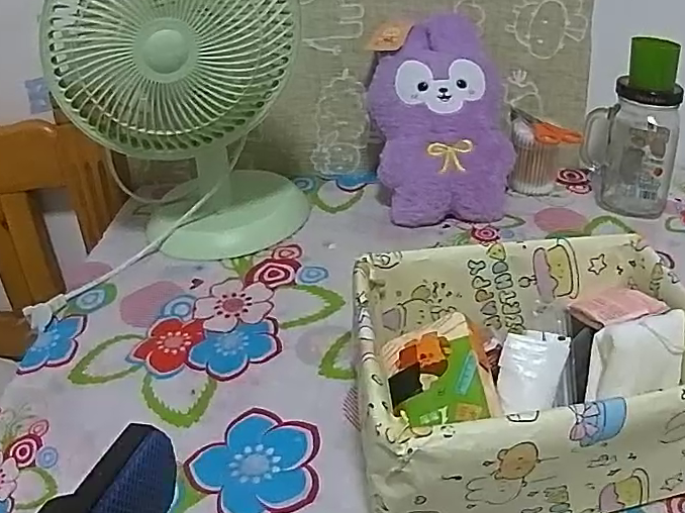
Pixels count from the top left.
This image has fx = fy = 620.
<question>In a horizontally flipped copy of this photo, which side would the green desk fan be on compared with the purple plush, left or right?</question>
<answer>right</answer>
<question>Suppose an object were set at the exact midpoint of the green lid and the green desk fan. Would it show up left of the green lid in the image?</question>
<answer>yes</answer>
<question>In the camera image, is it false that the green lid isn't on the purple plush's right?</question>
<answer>yes</answer>
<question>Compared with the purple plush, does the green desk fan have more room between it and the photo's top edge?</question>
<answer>no</answer>
